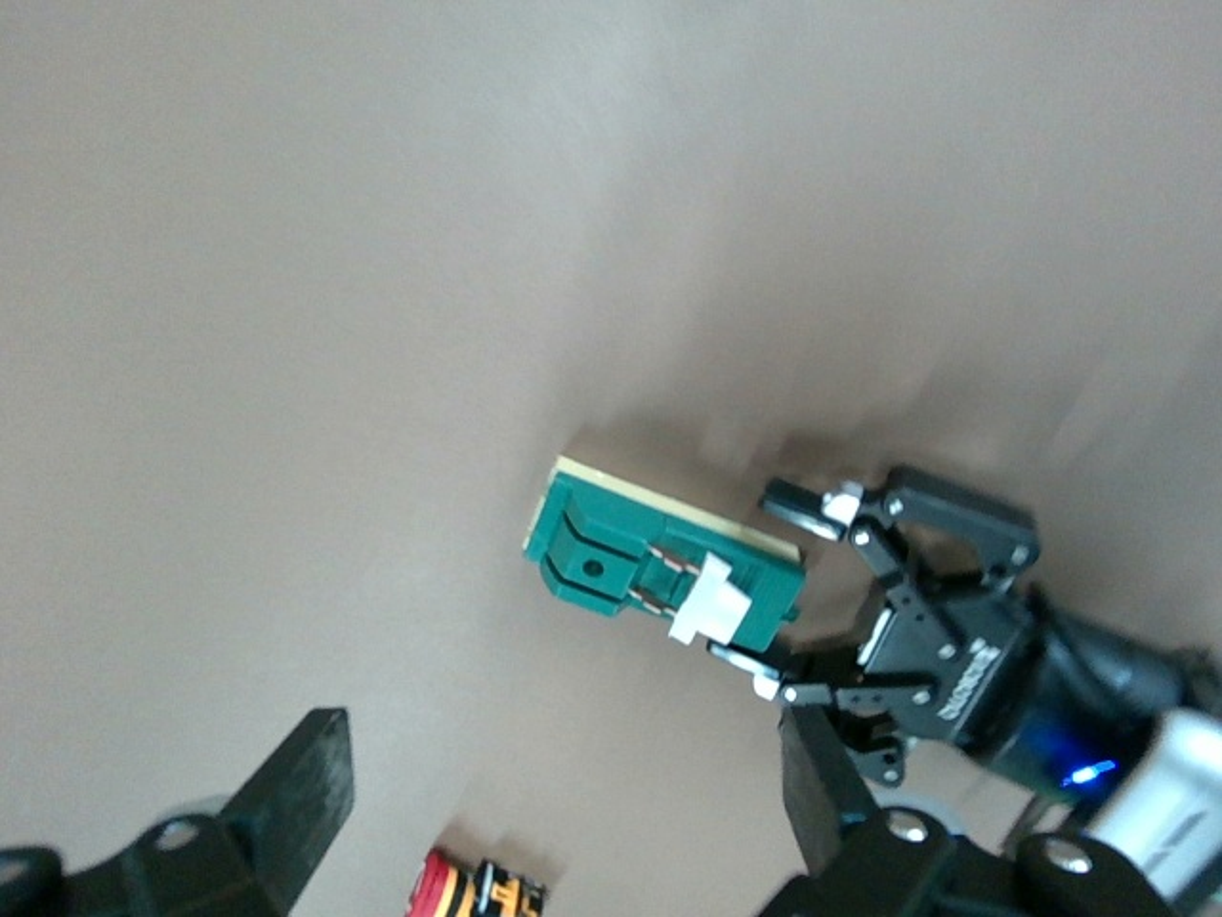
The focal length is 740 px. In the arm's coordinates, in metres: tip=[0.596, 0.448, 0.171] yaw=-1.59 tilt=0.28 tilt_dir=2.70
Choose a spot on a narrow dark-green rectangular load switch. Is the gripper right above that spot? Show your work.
Narrow dark-green rectangular load switch: at (613, 545)
Where the gripper would land: (633, 451)
Offset right in the picture ≈ -0.004 m
Offset up in the picture ≈ -0.024 m
Picture right, in the arm's axes = (cos(yaw), sin(yaw)) = (cos(-1.59), sin(-1.59)) = (-0.019, -1.000)
Picture up, in the arm's axes = (-sin(yaw), cos(yaw)) = (1.000, -0.019)
Move = offset right × picture right + offset up × picture up = -0.004 × (-0.019, -1.000) + (-0.024) × (1.000, -0.019) = (-0.024, 0.004) m
Target = tip + move = (0.596, 0.448) + (-0.024, 0.004) = (0.572, 0.452) m
Length of the move = √((-0.024)² + 0.004²) = 0.024 m
Lined up (within 0.02 m)? 0.024 ≥ 0.02, so no
